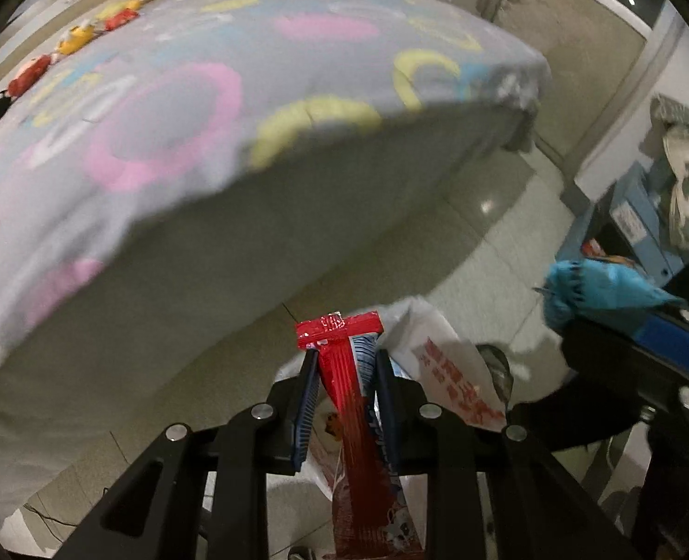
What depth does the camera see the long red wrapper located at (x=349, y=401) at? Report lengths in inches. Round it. I'd say 4 in.
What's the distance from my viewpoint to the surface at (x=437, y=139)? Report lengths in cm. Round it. 27 cm from the camera.
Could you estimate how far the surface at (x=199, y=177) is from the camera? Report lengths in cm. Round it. Maybe 11 cm.
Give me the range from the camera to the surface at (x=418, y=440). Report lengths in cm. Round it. The surface at (x=418, y=440) sits about 7 cm away.
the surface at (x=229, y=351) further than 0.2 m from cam Yep
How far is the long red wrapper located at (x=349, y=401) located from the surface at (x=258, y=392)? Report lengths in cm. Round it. I get 44 cm.
